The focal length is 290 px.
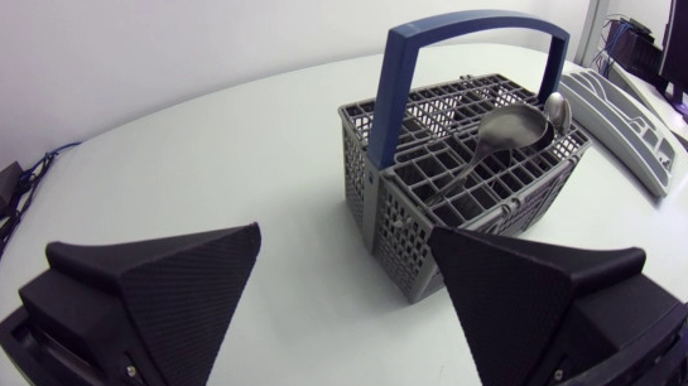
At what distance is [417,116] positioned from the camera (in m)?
0.219

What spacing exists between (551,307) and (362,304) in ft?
0.695

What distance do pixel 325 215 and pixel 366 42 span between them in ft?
1.536

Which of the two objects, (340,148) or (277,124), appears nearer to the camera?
(340,148)

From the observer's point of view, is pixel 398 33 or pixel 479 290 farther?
pixel 398 33

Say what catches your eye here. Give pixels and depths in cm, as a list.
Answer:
- basket (389, 206): 19.8 cm
- ladle (509, 130): 11.1 cm

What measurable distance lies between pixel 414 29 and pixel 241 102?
418 mm

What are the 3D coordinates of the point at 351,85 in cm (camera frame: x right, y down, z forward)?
(1.4, -19.9, 50.1)

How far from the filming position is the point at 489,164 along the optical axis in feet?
0.621

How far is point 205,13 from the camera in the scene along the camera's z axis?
400mm

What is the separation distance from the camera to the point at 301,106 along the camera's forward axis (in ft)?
1.493

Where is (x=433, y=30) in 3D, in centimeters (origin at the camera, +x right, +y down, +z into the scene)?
(4.6, -8.1, 12.3)

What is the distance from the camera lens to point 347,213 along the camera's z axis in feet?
1.014

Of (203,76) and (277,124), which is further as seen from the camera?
(203,76)

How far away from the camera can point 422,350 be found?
0.211m

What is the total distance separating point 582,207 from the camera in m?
0.294

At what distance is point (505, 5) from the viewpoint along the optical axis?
65.6 cm

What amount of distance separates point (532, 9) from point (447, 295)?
41.30 inches
